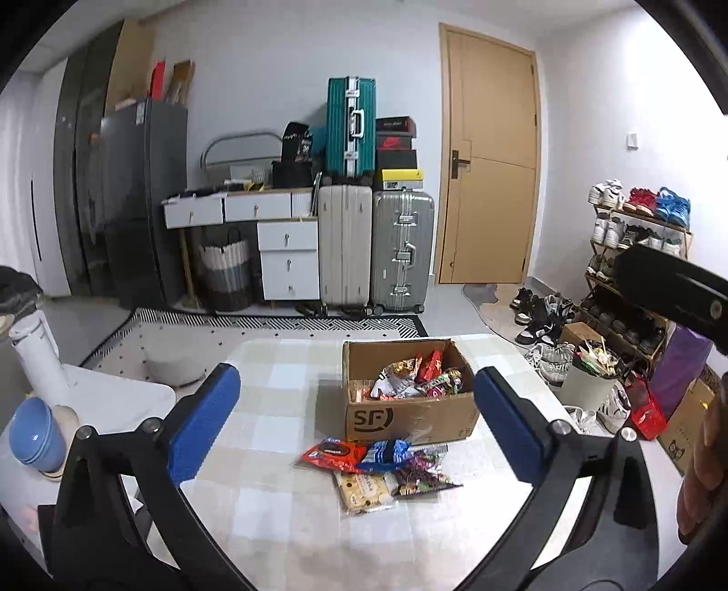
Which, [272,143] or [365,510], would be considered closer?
[365,510]

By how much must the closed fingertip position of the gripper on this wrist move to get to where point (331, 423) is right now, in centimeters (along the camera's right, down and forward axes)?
(-4.4, 19.9, 31.6)

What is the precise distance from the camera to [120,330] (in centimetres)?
149.6

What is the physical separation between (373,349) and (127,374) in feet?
4.960

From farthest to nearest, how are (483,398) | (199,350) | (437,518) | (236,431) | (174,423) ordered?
1. (199,350)
2. (236,431)
3. (437,518)
4. (483,398)
5. (174,423)

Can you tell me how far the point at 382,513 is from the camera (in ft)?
0.926

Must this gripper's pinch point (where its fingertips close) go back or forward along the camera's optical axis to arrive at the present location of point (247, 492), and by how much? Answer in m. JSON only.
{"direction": "forward", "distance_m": 0.167}

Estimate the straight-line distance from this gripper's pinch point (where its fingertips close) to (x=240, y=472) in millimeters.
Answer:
360

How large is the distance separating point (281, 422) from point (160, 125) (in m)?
2.012

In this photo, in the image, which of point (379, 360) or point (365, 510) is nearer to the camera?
point (365, 510)

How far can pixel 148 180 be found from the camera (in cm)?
136.2

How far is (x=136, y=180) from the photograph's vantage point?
1.386 m

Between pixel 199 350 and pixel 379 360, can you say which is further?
pixel 199 350

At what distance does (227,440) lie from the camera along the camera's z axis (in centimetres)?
38.3

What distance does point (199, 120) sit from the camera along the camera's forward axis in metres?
1.708

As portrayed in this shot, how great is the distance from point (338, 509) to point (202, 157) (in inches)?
93.81

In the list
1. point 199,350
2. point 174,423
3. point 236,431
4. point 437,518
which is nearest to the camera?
point 174,423

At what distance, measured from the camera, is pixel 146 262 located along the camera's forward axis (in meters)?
1.581

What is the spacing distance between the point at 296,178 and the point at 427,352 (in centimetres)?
140.8

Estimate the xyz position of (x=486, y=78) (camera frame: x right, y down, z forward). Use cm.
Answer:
(117.9, -192.4, 180.0)

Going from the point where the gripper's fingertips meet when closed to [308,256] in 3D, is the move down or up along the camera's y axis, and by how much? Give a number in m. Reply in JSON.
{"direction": "up", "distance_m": 0.232}

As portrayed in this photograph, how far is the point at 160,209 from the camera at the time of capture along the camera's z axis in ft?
4.958

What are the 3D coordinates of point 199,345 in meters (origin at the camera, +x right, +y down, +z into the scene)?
(-0.955, 0.344, 1.472)

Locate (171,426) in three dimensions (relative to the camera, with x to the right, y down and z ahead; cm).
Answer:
(-5.5, 4.1, 6.2)

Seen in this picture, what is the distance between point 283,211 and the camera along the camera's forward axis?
62.17 inches

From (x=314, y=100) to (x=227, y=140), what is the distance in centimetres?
73.5

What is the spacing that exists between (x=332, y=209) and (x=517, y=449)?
1.619m
